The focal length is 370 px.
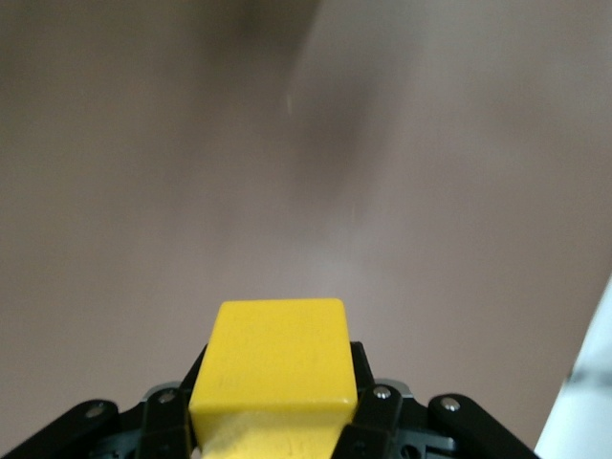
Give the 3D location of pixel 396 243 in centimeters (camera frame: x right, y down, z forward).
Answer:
(10.8, 1.5, 45.5)

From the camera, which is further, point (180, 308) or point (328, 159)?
point (180, 308)

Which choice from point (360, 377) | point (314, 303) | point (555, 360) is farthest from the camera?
point (555, 360)

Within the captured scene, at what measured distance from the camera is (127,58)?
1.471 feet

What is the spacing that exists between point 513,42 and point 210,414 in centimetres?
48.9

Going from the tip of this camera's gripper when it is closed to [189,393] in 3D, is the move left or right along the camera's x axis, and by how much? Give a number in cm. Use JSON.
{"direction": "left", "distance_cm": 2.9}

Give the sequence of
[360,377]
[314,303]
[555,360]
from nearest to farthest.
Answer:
[360,377], [314,303], [555,360]

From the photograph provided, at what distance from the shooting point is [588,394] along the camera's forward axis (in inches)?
18.08

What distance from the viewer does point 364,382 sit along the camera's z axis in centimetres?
12.8

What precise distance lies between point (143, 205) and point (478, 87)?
43.1 centimetres

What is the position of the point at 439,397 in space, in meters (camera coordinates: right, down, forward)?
(0.040, 0.051, 0.112)

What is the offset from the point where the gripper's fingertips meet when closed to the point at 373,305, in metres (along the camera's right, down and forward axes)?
(0.092, 0.034, 0.302)

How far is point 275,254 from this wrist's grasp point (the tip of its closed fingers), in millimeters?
306

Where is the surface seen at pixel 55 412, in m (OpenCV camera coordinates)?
(-0.348, 0.251, 0.506)

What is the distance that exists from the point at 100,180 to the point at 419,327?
0.44 meters

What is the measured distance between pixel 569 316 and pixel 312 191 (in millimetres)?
352

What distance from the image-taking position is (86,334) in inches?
19.34

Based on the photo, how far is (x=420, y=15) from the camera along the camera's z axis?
1.388ft

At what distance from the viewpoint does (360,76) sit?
0.44 metres

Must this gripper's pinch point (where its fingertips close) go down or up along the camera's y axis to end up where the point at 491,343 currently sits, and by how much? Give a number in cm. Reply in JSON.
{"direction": "down", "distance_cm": 8.2}

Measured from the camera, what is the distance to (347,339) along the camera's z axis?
0.459 feet

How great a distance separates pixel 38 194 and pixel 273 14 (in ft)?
1.22

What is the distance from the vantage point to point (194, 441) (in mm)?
116

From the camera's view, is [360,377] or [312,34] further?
[312,34]

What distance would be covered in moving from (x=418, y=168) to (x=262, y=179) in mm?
189

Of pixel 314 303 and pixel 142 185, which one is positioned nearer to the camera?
pixel 314 303

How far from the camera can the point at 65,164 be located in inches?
18.40
